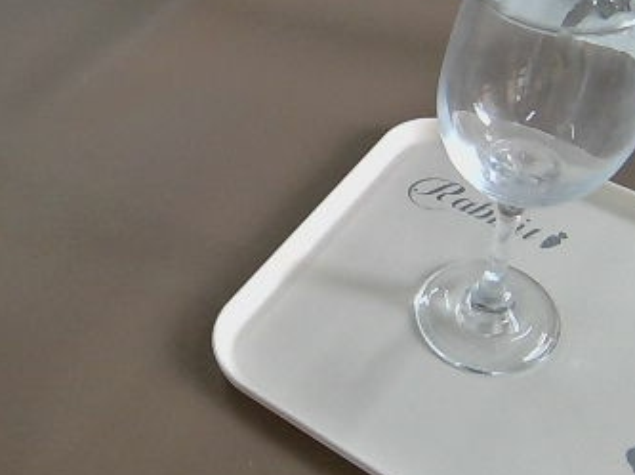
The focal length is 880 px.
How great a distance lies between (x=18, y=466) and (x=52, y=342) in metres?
0.07

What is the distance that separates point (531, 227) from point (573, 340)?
73mm

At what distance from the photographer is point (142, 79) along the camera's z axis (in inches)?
23.16

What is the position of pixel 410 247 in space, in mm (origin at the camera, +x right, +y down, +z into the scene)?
(50, 5, 490)

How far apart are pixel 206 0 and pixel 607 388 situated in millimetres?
391

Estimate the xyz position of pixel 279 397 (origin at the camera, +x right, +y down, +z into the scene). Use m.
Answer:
(-0.019, 0.077, 0.428)

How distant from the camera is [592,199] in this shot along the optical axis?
51.0 centimetres

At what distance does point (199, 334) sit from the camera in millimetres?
453

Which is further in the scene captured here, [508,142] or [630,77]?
[508,142]

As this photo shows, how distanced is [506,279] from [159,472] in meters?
0.19

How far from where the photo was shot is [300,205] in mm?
512

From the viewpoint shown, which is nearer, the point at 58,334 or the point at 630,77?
the point at 630,77

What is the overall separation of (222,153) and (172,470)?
0.686ft

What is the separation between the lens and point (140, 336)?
1.481 feet

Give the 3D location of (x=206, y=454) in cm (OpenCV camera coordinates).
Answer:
(-5.1, 10.0, 40.9)

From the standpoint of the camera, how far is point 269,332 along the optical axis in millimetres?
452

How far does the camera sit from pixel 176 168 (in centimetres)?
53.2

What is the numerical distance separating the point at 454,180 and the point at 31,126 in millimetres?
270

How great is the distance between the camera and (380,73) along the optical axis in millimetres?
590

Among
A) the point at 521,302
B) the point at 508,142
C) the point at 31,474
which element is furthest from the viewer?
the point at 521,302

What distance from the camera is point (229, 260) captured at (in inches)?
19.10

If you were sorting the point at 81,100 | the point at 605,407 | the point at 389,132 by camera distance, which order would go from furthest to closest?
the point at 81,100 → the point at 389,132 → the point at 605,407

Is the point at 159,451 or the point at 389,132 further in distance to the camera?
the point at 389,132
